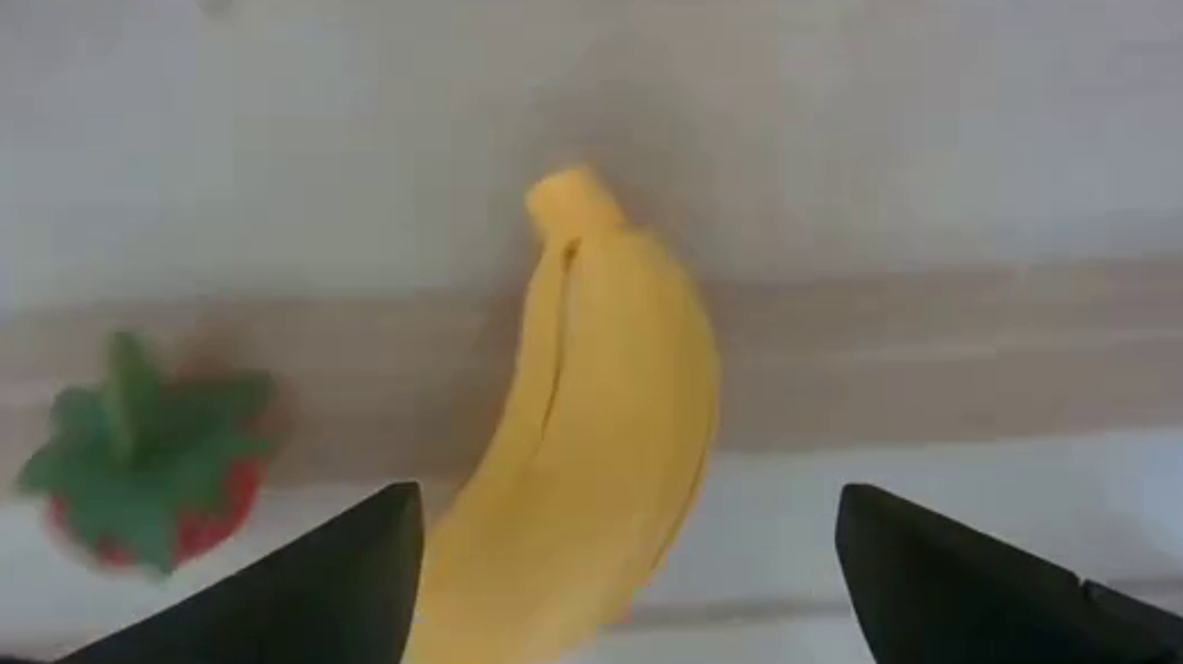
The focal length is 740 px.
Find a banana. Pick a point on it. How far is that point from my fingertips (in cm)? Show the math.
Where the fingertips would meet: at (635, 508), depth ~ 10.9 cm
Banana: at (583, 458), depth ~ 11.0 cm
Forward = object depth - fingertip depth = 11.0 - 10.9 = 0.1 cm
Right of the fingertips ~ -0.8 cm
Down from the fingertips ~ -0.7 cm
Straight-line distance = sqrt(forward**2 + right**2 + down**2) = sqrt(0.1**2 + (-0.8)**2 + (-0.7)**2) = 1.1 cm
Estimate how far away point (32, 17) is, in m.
0.108
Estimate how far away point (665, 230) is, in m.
0.126
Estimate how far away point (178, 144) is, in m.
0.117
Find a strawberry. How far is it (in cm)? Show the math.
Location: (146, 458)
Edges: (51, 421), (253, 493)
Apparent size = sqrt((253 - 51)**2 + (493 - 421)**2) = 214 px
Physical size ~ 3.3 cm
Depth = focal length * physical size / apparent size = 740 * 3.3 / 214 = 11.4 cm
